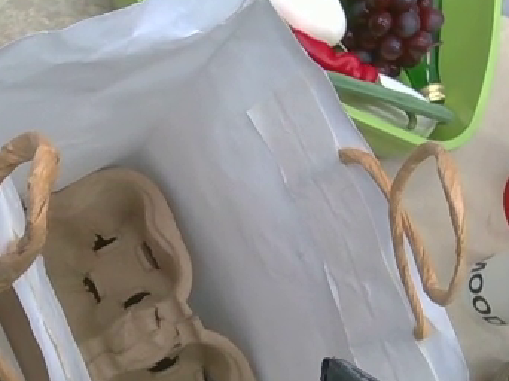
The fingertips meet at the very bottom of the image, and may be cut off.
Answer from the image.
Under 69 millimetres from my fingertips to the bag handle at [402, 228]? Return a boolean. false
